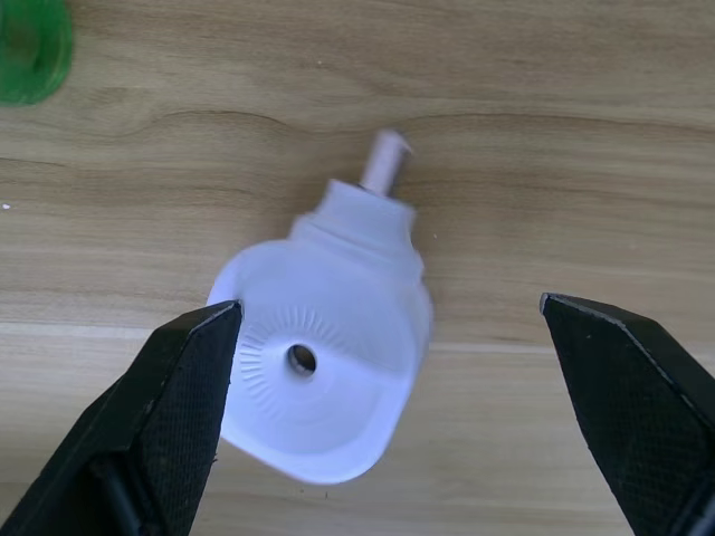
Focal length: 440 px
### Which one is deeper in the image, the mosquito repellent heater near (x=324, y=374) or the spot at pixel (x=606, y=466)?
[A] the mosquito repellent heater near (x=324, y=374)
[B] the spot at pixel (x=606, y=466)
A

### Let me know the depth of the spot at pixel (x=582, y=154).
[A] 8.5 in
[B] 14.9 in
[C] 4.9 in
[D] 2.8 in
C

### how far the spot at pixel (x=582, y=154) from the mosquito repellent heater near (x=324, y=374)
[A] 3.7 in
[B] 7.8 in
A

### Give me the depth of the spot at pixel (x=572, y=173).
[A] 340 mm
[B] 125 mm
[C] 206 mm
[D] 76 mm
B

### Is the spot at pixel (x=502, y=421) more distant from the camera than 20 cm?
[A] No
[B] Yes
A

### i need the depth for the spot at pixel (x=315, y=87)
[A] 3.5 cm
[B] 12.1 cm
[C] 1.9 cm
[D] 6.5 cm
B

